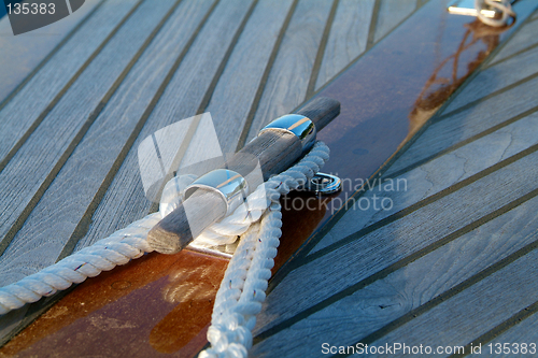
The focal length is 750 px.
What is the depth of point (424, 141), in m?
0.773
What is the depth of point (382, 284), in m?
0.604
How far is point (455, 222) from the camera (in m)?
0.658
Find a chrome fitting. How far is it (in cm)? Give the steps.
Location: (222, 187)
Opposite edges: (192, 183), (248, 190)
Span in pixels = sqrt((248 - 192)^2 + (190 - 183)^2) = 56 px
Real span ≈ 4.4 cm
Distance = focal length * real span / span in pixels = 750 * 4.4 / 56 = 58.9 cm
